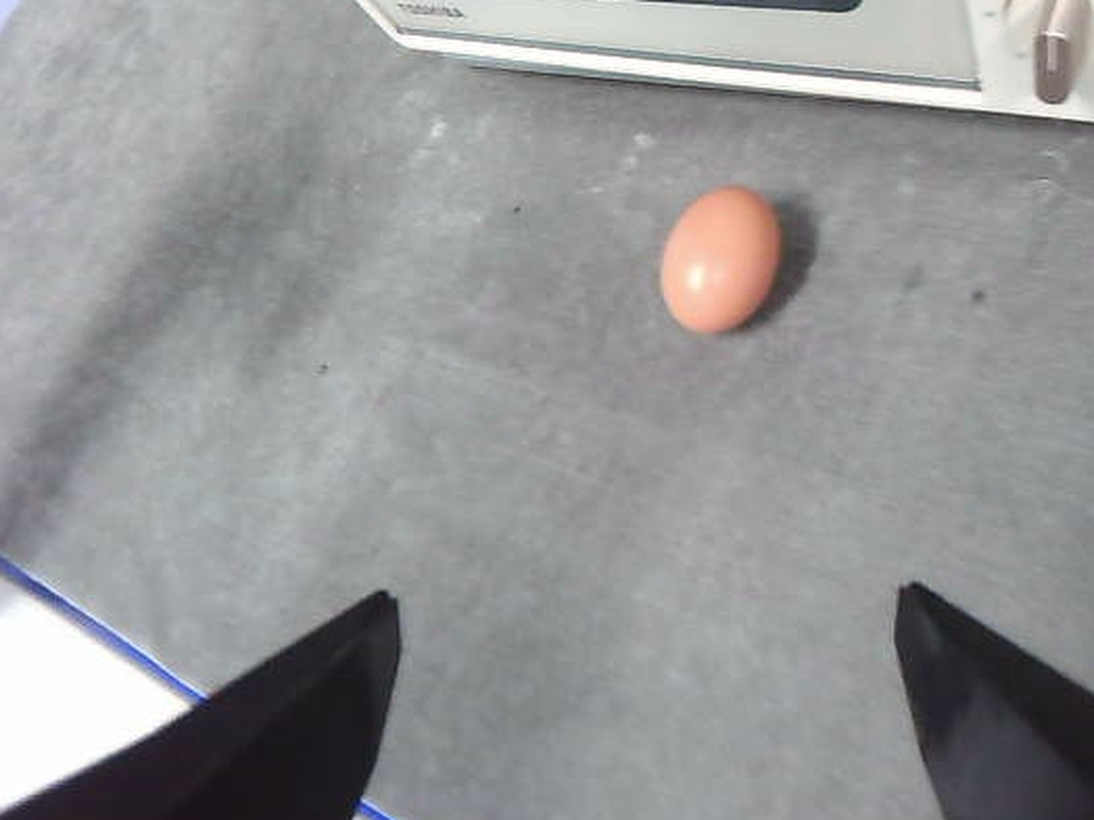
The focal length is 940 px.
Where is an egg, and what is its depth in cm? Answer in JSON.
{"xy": [721, 253], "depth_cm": 34.4}
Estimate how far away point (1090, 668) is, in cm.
27.9
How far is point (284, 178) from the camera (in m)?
0.52
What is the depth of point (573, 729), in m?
0.34
